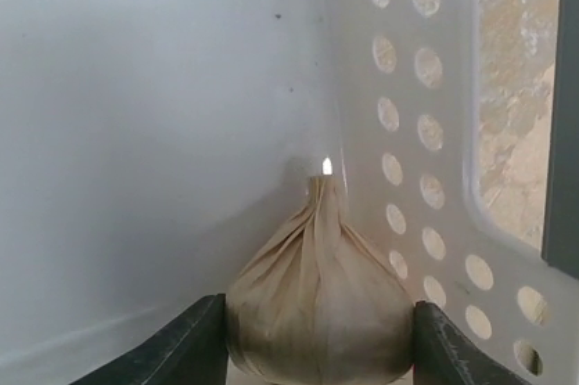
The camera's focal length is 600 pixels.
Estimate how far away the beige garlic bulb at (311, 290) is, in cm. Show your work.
True span: about 4.2 cm
Edges: (231, 285), (412, 298)
Apparent span = sqrt((412 - 231)^2 + (298 - 285)^2) = 181 px
Distance from the camera = focal length * true span / apparent span = 600 * 4.2 / 181 = 13.9 cm
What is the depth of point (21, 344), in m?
0.14
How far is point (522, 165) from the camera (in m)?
0.21
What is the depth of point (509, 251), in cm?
11.9
